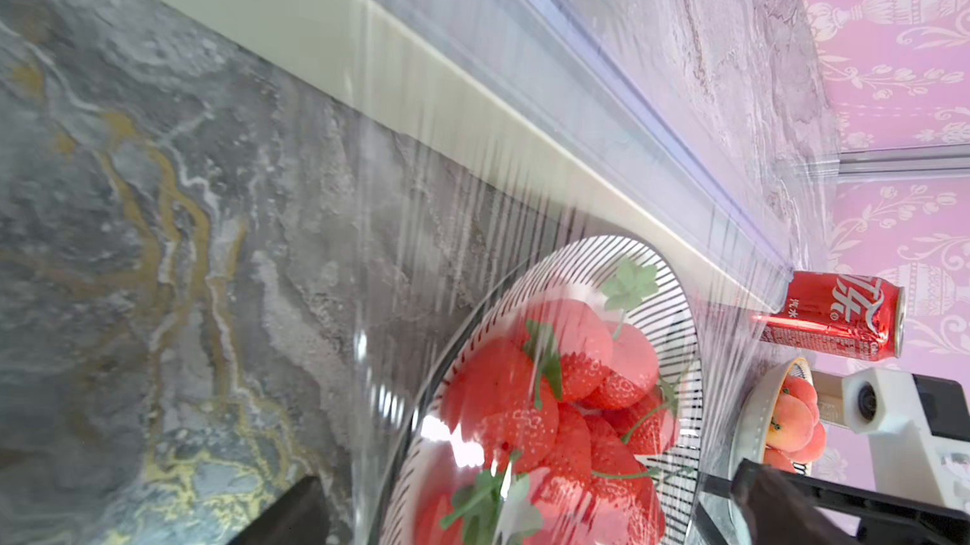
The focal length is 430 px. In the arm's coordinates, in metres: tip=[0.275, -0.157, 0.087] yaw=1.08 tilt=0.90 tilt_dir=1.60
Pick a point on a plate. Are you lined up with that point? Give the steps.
Plate: at (571, 273)
Where the gripper would land, going straight down: (429, 428)
Offset right in the image ≈ 0.073 m
Offset up in the image ≈ 0.035 m
Image right, in the arm's axes = (cos(yaw), sin(yaw)) = (cos(1.08), sin(1.08)) = (0.471, 0.882)
Image up, in the arm's axes = (-sin(yaw), cos(yaw)) = (-0.882, 0.471)
Move = offset right × image right + offset up × image up = 0.073 × (0.471, 0.882) + 0.035 × (-0.882, 0.471) = (0.004, 0.081) m
Goal = tip + move = (0.275, -0.157) + (0.004, 0.081) = (0.279, -0.076) m
Length of the move = √(0.004² + 0.081²) = 0.081 m
Lined up (within 0.02 m)? 0.081 ≥ 0.02, so no
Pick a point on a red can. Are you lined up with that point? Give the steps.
Red can: at (844, 313)
Where the gripper would land, going straight down: (429, 428)
Offset right in the image ≈ 0.353 m
Offset up in the image ≈ -0.016 m (as if seen from straight overhead; perspective puts the point's pixel above the landing spot)
Image right, in the arm's axes = (cos(yaw), sin(yaw)) = (cos(1.08), sin(1.08)) = (0.471, 0.882)
Image up, in the arm's axes = (-sin(yaw), cos(yaw)) = (-0.882, 0.471)
Move = offset right × image right + offset up × image up = 0.353 × (0.471, 0.882) + (-0.016) × (-0.882, 0.471) = (0.180, 0.304) m
Goal = tip + move = (0.275, -0.157) + (0.180, 0.304) = (0.455, 0.147) m
Length of the move = √(0.180² + 0.304²) = 0.353 m
Lined up (within 0.02 m)? 0.353 ≥ 0.02, so no
